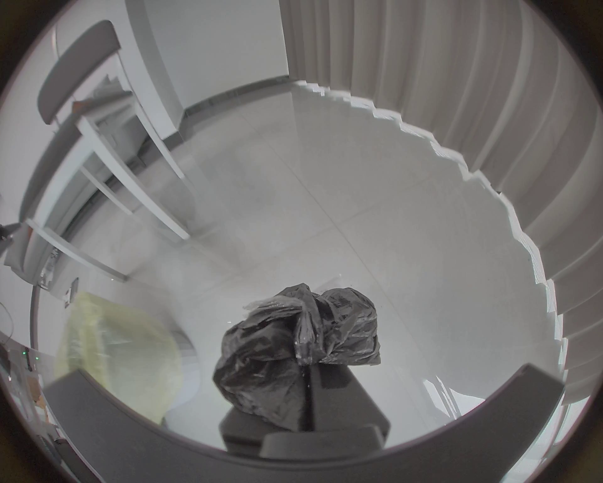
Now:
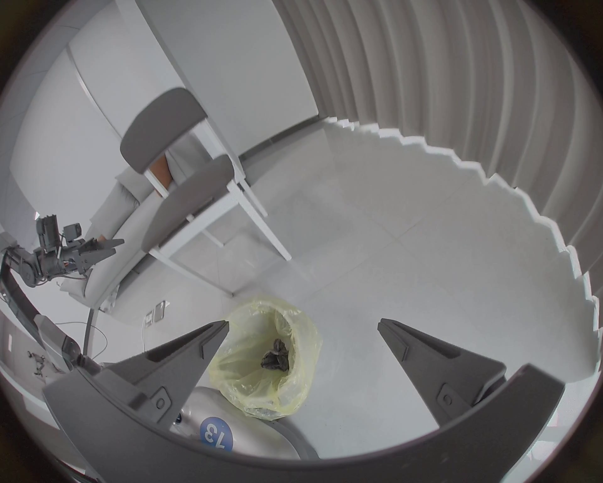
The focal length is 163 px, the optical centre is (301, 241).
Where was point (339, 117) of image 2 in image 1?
[309, 80]
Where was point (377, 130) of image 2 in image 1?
[350, 99]
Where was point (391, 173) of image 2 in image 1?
[351, 142]
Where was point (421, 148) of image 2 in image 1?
[395, 124]
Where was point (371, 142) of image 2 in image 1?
[339, 110]
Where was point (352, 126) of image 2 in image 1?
[322, 92]
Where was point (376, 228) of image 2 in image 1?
[312, 206]
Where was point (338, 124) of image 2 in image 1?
[308, 88]
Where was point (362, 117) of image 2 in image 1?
[335, 82]
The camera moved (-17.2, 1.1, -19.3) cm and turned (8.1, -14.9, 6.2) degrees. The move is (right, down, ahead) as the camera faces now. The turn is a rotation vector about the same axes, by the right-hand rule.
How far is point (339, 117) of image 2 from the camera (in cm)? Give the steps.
Match in image 1: (309, 80)
Lens distortion: too large to triangulate
Depth ≈ 147.2 cm
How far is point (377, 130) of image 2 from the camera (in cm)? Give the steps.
Match in image 1: (350, 99)
Lens distortion: too large to triangulate
Depth ≈ 114.8 cm
